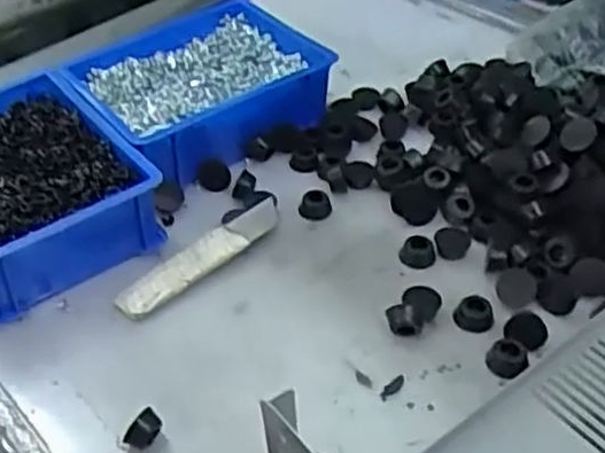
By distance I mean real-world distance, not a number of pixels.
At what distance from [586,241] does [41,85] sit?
0.432 meters

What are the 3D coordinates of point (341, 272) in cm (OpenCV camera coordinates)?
(2.7, 3.2, 55.6)

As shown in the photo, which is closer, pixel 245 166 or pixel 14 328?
pixel 14 328

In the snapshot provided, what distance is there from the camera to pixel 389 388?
1.577ft

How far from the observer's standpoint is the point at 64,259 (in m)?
0.542

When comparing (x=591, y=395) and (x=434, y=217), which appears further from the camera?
(x=434, y=217)

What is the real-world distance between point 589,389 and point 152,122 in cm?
36.0

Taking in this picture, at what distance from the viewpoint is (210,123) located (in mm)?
594

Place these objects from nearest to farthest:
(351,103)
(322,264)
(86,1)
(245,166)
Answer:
(322,264) < (245,166) < (351,103) < (86,1)

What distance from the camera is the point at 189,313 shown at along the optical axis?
0.520 meters

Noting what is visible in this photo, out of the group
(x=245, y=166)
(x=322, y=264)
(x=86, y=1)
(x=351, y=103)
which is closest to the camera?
(x=322, y=264)

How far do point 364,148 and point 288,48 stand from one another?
0.376ft

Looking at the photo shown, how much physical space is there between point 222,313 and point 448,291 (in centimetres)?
15.1

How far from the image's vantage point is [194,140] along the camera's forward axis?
60.3 cm

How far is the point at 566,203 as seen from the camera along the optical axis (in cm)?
55.8

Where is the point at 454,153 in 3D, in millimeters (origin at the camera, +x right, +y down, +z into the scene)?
(114, -56, 607)

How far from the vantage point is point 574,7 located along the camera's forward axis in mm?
683

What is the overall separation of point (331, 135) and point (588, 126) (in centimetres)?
18.9

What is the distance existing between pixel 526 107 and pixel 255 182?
0.218m

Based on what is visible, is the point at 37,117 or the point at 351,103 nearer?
the point at 37,117

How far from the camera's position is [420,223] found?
58.9cm

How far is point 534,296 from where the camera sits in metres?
0.529

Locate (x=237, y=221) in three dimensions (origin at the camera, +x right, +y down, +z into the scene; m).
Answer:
(-0.048, -0.003, 0.567)
